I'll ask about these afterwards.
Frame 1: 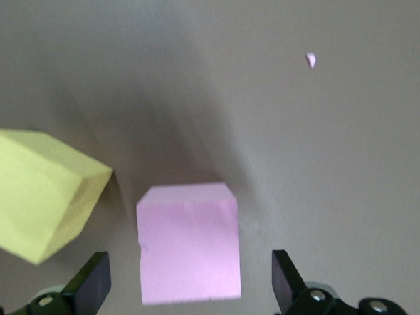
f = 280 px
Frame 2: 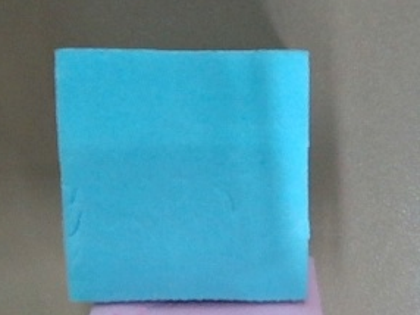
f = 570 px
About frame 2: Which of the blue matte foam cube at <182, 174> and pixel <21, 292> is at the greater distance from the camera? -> pixel <21, 292>
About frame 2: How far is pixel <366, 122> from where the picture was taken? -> 7.3 in
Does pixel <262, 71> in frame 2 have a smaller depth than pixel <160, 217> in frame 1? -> yes
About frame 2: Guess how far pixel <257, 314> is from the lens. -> 5.4 in
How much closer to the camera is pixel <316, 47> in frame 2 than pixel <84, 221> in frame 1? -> 1.2 in
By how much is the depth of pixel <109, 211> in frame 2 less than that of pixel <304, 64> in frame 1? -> 3.3 in
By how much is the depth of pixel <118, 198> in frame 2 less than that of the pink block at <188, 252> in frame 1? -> 1.2 in
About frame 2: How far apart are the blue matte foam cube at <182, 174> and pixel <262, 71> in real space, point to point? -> 1.2 in
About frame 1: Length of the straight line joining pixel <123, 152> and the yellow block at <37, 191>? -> 2.7 in
